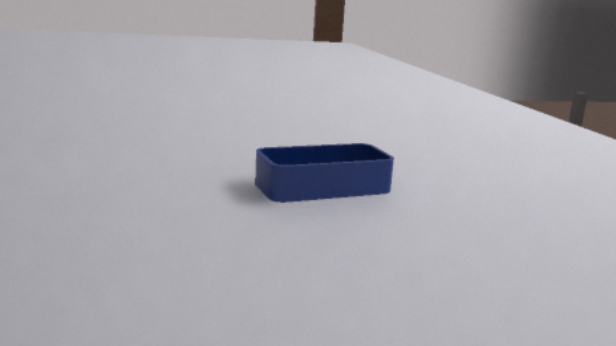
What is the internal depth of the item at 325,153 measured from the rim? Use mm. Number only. 18
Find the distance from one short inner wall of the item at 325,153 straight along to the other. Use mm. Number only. 70
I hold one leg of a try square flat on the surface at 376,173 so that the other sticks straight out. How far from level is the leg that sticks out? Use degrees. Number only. 0
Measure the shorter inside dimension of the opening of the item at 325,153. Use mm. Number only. 33
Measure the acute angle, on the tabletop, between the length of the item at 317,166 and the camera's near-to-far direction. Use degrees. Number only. 67
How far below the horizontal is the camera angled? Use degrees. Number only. 18
